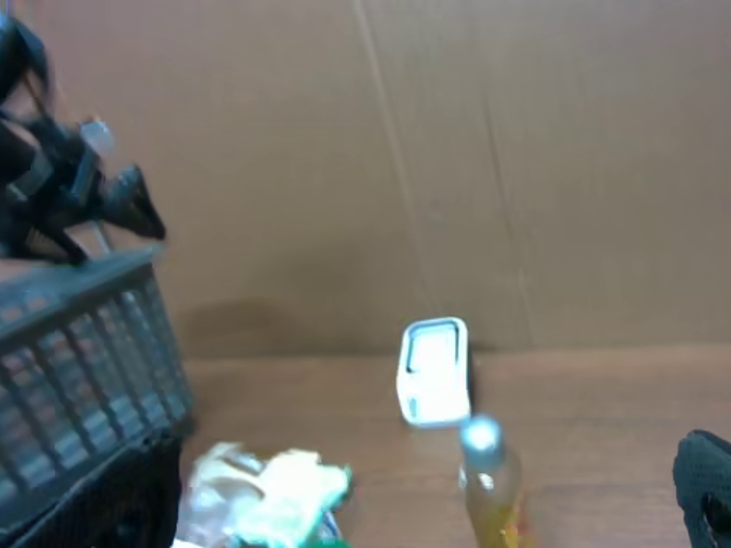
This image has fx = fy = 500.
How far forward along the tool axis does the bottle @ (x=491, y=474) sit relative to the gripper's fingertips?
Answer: 18.4cm
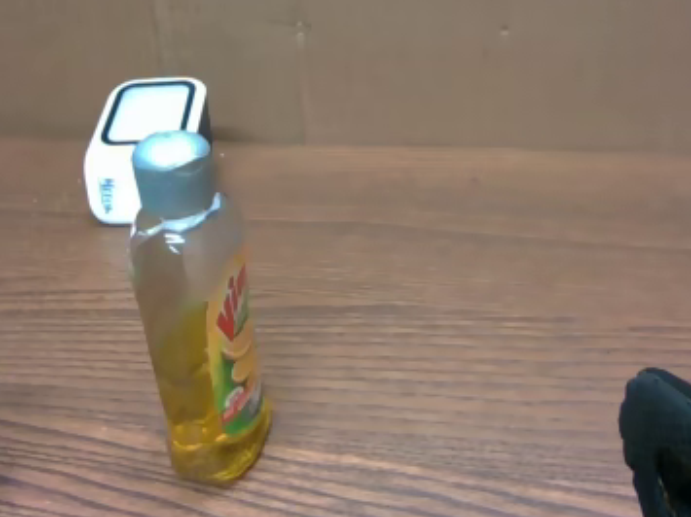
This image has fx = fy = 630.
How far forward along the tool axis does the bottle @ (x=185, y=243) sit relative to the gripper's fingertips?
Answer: 14.1cm
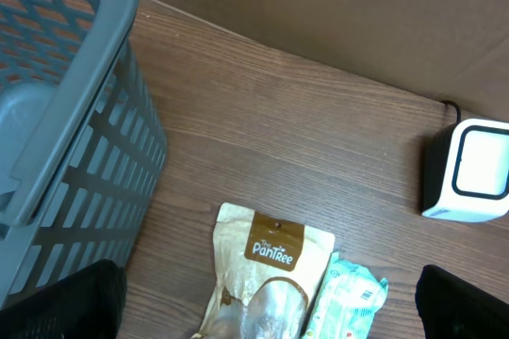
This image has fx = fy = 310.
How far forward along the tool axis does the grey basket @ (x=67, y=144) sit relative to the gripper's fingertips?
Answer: 6.9cm
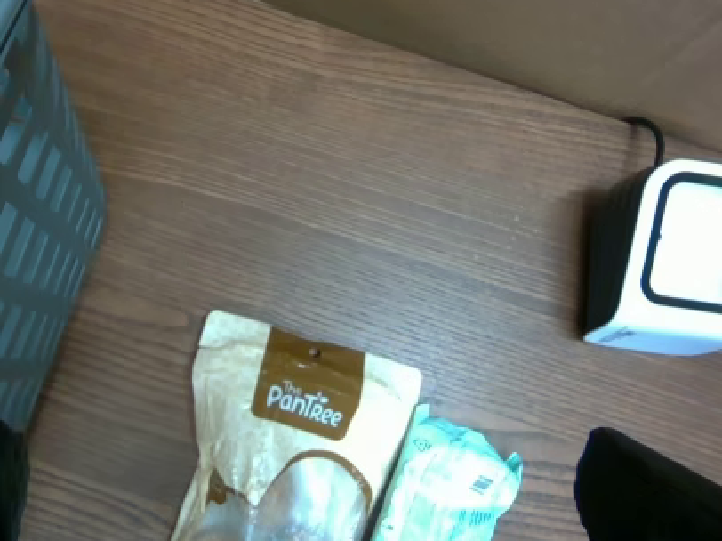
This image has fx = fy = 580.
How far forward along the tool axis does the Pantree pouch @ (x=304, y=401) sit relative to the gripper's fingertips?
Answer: 21.7cm
